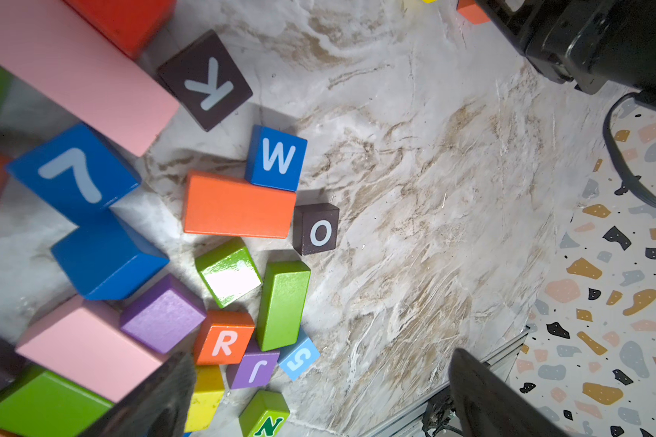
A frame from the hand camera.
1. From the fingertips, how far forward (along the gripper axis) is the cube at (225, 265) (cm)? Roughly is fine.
6 centimetres
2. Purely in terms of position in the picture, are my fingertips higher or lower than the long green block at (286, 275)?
Lower
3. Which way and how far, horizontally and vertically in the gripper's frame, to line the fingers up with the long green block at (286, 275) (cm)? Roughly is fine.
Left 2 centimetres, down 2 centimetres
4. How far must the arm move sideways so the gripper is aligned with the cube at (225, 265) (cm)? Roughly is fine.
Left 6 centimetres
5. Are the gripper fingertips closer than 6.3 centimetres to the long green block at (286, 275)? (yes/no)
No
